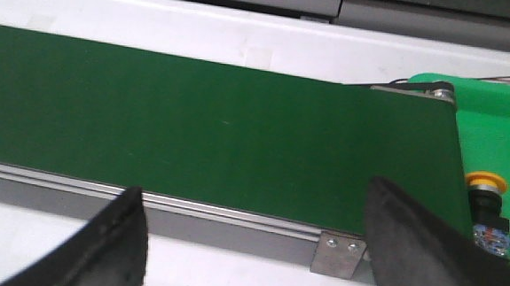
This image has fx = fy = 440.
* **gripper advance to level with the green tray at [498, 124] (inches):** 13.4
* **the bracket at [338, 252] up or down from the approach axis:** down
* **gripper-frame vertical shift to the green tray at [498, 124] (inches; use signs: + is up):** -5.0
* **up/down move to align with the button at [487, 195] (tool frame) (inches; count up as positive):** -5.7
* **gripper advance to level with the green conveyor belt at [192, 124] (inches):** 9.6
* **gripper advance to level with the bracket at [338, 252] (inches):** 6.8
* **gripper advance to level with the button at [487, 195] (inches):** 9.2
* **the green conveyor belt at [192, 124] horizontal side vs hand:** left
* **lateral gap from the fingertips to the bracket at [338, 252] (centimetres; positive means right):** +6.1
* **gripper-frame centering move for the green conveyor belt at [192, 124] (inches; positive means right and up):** [-2.2, -3.3]
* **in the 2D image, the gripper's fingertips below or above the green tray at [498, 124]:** below
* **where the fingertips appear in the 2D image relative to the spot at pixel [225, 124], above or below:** below
